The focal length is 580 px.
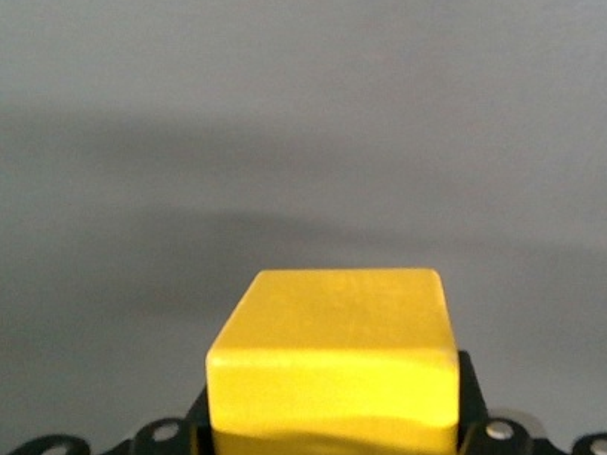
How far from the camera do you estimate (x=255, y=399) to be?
115mm

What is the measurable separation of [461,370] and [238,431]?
59mm

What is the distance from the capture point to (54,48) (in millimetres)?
282

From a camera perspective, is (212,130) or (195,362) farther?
(195,362)

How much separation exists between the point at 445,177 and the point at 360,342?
0.178 m

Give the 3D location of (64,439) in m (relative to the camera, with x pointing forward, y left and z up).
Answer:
(0.122, 0.046, -0.041)

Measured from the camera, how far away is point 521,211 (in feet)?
0.911

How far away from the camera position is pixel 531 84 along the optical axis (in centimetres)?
25.7

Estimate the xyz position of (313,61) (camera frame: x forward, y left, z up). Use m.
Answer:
(0.267, -0.005, 0.078)

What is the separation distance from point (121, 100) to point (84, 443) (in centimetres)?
19.6

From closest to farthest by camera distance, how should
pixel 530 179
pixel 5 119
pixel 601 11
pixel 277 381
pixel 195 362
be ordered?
pixel 277 381, pixel 601 11, pixel 530 179, pixel 5 119, pixel 195 362

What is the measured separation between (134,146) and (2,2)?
0.088 meters

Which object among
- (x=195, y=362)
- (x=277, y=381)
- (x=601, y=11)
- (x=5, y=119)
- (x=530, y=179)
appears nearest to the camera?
(x=277, y=381)

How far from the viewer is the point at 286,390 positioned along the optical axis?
114 mm

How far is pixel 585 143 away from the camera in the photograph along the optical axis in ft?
0.860

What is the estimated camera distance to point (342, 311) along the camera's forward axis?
13.1 centimetres

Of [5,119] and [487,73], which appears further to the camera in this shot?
[5,119]

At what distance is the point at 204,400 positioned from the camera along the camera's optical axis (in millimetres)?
138

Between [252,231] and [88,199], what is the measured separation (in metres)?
0.084

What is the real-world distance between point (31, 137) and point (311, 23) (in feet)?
0.493

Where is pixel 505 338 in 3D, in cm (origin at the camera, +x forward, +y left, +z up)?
(30.2, -10.8, -5.9)

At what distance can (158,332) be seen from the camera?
0.327 metres

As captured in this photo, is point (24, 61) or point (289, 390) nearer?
point (289, 390)
